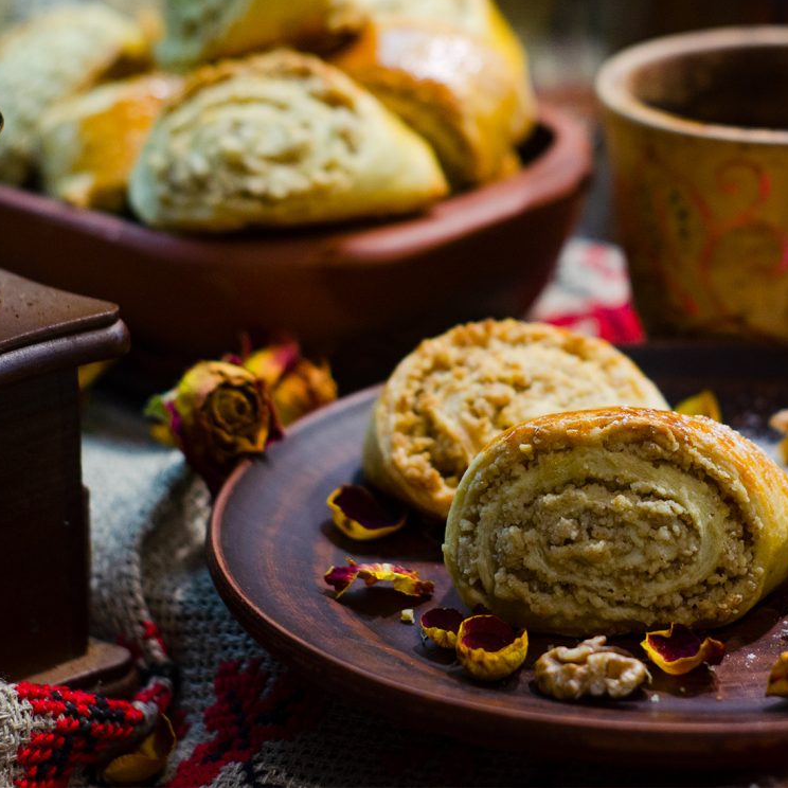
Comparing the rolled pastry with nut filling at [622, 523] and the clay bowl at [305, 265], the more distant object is the clay bowl.
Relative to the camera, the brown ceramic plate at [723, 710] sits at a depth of 44.5 cm.
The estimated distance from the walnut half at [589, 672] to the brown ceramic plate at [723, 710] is 3.0 cm.
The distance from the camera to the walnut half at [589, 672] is 44.4 cm.
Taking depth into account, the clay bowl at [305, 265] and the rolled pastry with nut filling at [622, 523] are 17.7 cm apart.
